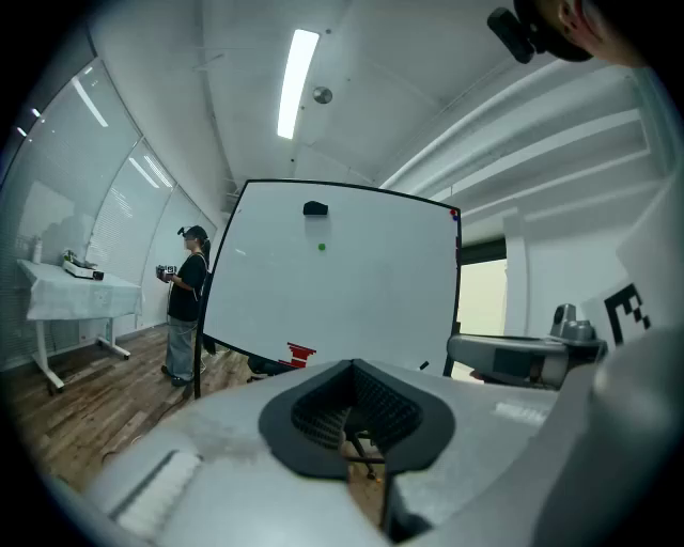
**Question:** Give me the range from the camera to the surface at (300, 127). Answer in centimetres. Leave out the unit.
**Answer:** 171.5

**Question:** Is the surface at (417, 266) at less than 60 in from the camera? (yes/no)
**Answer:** yes

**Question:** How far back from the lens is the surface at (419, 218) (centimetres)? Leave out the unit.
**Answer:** 70.2

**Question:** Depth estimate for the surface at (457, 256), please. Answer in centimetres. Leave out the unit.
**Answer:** 66.7

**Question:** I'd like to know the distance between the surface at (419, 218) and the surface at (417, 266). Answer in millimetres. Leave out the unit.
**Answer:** 239

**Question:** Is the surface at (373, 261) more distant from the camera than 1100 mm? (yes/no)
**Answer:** no

